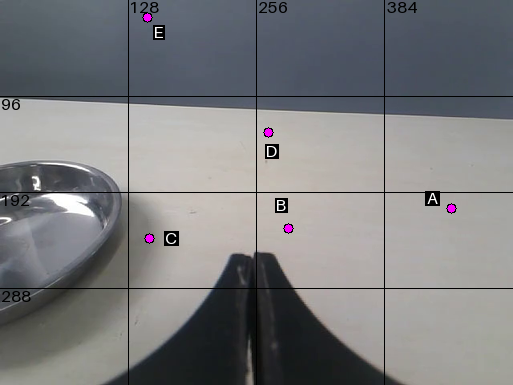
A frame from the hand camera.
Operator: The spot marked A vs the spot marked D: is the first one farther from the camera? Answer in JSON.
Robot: {"estimate": false}
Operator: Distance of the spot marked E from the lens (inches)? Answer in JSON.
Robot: {"estimate_in": 27.6}
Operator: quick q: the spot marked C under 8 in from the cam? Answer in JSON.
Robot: {"estimate": false}
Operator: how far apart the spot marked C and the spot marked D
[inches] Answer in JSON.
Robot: {"estimate_in": 9.8}
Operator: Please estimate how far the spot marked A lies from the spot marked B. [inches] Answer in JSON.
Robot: {"estimate_in": 6.6}
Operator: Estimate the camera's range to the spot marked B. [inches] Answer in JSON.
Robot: {"estimate_in": 15.0}
